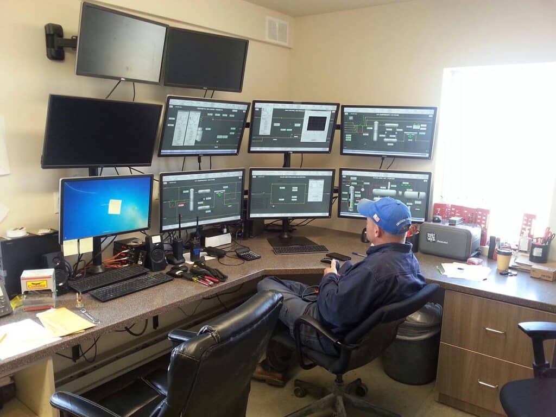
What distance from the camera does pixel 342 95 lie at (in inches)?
134

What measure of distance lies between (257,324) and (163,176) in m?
1.38

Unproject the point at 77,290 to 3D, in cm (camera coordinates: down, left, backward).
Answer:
(37, 92, -198)

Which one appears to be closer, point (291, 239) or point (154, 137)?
point (154, 137)

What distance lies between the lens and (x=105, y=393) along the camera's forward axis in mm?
2211

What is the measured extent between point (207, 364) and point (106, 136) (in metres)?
1.41

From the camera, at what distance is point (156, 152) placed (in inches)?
106

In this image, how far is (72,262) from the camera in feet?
7.68

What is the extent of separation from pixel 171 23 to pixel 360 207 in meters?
1.64

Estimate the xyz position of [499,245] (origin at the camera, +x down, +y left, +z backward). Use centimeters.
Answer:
(23, -141, -274)

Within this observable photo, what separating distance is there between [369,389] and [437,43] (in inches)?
90.9

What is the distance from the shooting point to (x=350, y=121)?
9.95 ft

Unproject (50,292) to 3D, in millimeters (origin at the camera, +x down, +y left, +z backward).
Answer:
(363, 986, -1870)

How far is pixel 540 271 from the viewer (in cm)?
241

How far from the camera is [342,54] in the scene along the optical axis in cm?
337

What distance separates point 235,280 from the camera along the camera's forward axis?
2.27 metres

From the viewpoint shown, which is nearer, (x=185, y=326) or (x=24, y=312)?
(x=24, y=312)

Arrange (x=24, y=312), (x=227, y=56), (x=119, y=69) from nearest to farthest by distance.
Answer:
(x=24, y=312)
(x=119, y=69)
(x=227, y=56)

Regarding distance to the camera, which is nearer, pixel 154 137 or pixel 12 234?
pixel 12 234

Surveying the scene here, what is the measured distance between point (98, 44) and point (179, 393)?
168 cm

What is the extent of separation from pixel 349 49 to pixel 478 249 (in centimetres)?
175

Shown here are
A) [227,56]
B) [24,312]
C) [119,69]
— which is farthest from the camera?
[227,56]

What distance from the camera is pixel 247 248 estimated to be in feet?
8.96
